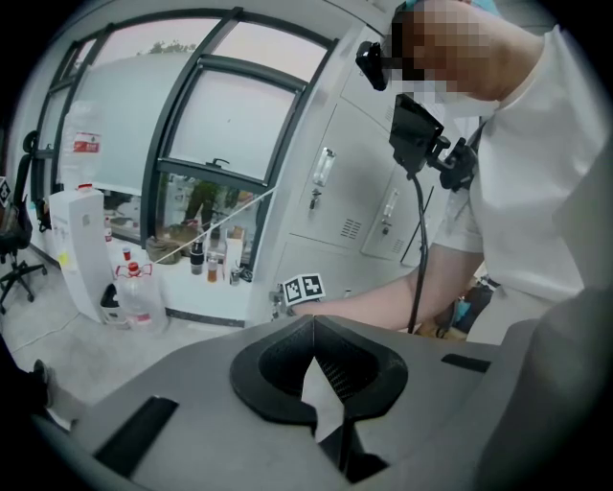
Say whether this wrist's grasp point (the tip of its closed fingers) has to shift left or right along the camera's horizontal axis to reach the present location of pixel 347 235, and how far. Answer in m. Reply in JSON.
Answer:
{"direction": "right", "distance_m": 0.122}

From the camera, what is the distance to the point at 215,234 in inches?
42.90

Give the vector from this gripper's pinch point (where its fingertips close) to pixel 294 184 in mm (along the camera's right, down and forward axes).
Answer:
(-52, -221, 276)

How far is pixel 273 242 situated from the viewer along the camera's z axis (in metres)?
0.461

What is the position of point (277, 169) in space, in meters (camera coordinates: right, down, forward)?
(-0.231, -0.528, 0.937)

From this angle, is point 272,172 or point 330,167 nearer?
point 330,167

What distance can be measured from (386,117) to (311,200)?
41.5cm

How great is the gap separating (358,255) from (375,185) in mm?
268

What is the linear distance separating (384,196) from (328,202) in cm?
23.0

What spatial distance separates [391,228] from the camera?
55.1 centimetres

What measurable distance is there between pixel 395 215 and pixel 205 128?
1312 millimetres

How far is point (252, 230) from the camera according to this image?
3.770 feet

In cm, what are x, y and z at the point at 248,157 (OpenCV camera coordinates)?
(-44.3, -62.4, 90.6)

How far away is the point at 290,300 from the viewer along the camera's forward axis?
1.171ft

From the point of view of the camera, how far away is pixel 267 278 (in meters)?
0.468

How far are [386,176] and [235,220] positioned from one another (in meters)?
1.090

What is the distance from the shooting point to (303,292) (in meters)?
0.339

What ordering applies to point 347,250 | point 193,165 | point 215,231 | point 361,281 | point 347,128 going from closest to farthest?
point 347,128 → point 347,250 → point 361,281 → point 193,165 → point 215,231

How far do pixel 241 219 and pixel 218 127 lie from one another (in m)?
0.722

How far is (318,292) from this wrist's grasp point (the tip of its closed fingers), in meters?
0.255

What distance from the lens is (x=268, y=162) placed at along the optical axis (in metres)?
0.958

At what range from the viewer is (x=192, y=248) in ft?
2.618

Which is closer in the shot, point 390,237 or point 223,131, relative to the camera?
point 390,237

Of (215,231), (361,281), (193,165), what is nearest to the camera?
(361,281)

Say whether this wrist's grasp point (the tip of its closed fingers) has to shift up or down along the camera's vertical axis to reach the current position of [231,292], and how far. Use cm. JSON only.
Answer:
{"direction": "down", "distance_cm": 28.5}

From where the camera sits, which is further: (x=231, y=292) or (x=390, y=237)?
(x=231, y=292)

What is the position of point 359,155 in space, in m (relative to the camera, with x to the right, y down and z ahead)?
(0.156, -0.281, 0.404)
